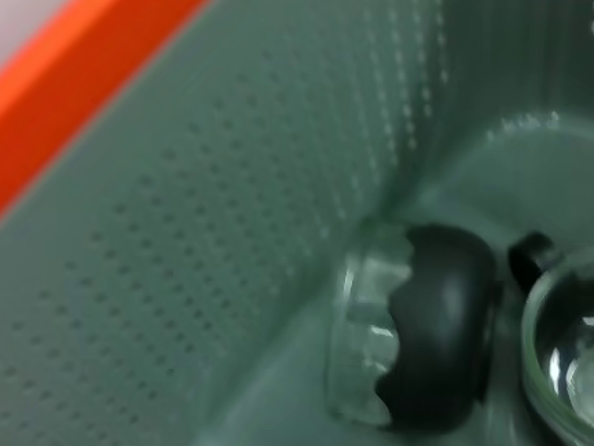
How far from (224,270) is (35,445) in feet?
0.264

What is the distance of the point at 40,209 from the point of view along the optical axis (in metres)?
0.195

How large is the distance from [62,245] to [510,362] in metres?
0.174

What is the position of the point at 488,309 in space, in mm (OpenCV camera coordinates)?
(60, 27, 266)

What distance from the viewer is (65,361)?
22.8 cm

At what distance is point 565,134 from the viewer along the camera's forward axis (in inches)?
13.98

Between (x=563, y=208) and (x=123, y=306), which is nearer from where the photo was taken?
(x=123, y=306)

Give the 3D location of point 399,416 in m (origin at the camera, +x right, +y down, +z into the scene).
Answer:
(0.033, 0.062, 0.268)

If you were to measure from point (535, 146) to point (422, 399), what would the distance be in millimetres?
140

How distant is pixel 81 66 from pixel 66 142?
0.059 ft

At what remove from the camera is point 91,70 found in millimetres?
190

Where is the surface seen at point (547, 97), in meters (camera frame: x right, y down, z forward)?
(0.102, -0.051, 0.354)

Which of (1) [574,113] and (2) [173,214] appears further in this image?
(1) [574,113]

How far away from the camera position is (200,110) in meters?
0.226

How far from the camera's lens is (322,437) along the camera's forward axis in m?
0.313

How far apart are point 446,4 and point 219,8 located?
0.110m

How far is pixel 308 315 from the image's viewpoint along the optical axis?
0.335 meters

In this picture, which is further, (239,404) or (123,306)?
(239,404)

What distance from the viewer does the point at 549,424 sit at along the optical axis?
10.56 inches

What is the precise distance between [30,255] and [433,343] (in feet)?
0.407

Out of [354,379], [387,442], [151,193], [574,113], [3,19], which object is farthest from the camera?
[574,113]

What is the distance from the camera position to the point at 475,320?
26.1 centimetres

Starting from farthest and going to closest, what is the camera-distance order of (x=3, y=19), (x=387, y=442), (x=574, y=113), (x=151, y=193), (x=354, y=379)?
(x=574, y=113) > (x=387, y=442) > (x=354, y=379) > (x=151, y=193) > (x=3, y=19)
